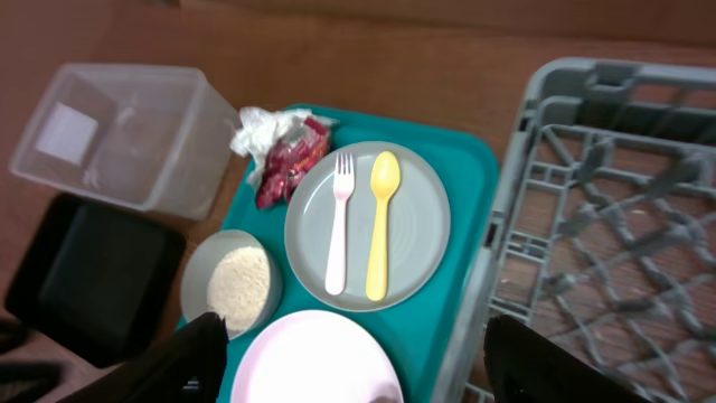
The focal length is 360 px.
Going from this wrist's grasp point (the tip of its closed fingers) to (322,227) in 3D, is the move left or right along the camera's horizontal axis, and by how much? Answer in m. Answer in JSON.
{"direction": "left", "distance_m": 0.037}

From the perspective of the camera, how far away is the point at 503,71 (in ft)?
1.34

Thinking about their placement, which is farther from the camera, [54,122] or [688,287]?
[54,122]

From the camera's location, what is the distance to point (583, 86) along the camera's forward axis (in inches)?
11.44

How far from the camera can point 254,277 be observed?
42.5 cm

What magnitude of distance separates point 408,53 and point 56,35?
678 mm

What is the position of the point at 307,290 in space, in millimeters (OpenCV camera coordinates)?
(-51, 96, 385)

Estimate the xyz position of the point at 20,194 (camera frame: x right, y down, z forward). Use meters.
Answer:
(-0.626, -0.010, 0.673)

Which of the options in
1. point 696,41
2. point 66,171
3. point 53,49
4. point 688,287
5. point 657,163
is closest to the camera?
point 688,287

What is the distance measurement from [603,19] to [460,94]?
0.498ft

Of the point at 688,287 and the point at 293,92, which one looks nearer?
the point at 688,287

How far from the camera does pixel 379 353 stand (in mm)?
345

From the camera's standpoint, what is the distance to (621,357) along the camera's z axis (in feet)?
0.95

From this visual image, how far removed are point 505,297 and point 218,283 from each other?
31.9cm

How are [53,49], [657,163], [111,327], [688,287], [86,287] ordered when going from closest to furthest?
[688,287], [657,163], [111,327], [86,287], [53,49]

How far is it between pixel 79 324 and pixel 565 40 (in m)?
0.73

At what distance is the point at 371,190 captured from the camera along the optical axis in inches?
16.22

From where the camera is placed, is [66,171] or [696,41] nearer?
[696,41]

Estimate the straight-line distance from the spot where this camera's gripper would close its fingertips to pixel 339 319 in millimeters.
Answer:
286

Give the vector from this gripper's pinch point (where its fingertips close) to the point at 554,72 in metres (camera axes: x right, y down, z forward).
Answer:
(0.157, -0.135, 0.188)

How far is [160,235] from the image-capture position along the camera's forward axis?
51.3 centimetres

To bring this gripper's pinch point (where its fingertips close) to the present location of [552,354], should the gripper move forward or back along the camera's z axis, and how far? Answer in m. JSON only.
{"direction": "back", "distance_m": 0.026}

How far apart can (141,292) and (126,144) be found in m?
0.26

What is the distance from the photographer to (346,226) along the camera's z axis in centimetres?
41.1

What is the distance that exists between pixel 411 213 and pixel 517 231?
10.6 centimetres

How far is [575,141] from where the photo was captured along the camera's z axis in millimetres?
342

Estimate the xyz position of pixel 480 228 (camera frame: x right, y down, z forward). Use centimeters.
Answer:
(12.2, 2.8, 35.1)
